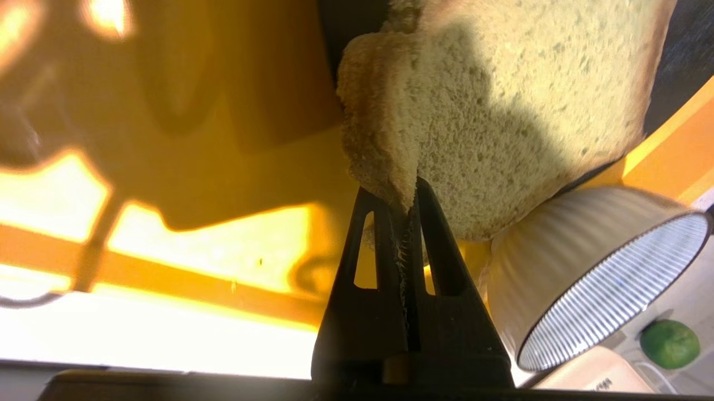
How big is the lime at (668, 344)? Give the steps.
Real span ≈ 6.8 cm
Endpoints: (652, 361), (687, 326)
Apparent span = √((687 - 652)² + (361 - 326)²) = 49 px
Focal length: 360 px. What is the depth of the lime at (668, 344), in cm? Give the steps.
Depth = focal length × real span / apparent span = 360 × 6.8 / 49 = 50.0 cm
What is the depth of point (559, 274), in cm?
15.2
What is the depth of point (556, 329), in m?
0.222
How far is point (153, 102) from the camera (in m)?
0.101
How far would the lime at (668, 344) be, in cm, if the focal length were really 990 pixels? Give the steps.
Depth = focal length × real span / apparent span = 990 × 6.8 / 49 = 137.4 cm
